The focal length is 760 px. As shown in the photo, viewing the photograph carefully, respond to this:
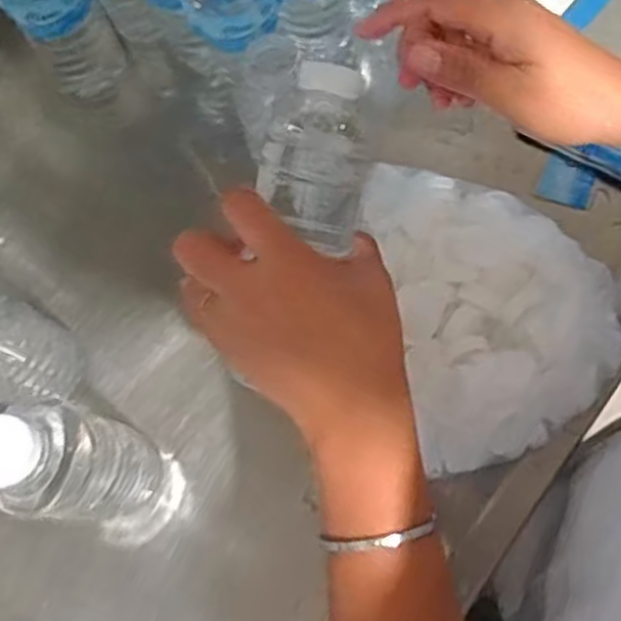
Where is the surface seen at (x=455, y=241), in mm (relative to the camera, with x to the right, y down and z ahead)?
(93, -44, 480)

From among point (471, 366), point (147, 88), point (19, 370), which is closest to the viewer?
point (471, 366)

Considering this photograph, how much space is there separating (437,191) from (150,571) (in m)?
0.304

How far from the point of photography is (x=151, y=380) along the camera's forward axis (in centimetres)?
54.7

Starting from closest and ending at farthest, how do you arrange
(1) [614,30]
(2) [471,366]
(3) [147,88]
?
(2) [471,366]
(3) [147,88]
(1) [614,30]

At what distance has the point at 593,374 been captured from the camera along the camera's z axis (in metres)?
0.463

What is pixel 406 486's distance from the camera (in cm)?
35.7

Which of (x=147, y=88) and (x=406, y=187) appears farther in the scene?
(x=147, y=88)

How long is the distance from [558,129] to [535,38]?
0.148 feet

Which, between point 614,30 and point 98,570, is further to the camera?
point 614,30

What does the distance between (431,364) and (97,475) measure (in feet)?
0.739

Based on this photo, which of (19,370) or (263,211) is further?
(19,370)

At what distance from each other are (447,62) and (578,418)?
0.828ft

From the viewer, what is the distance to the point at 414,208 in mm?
503

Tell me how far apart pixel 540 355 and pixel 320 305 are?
15.4cm

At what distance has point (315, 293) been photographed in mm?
365

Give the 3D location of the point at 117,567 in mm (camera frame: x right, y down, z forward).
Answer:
(-119, 158, 513)

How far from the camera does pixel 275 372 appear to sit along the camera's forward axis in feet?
1.203

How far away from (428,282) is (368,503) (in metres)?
0.168

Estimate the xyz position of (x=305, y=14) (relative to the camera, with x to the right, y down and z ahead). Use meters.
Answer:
(-0.004, -0.215, 0.539)

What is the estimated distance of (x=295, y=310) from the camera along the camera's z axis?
1.188ft

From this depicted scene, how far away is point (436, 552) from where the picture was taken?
356mm

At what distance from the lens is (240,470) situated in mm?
533
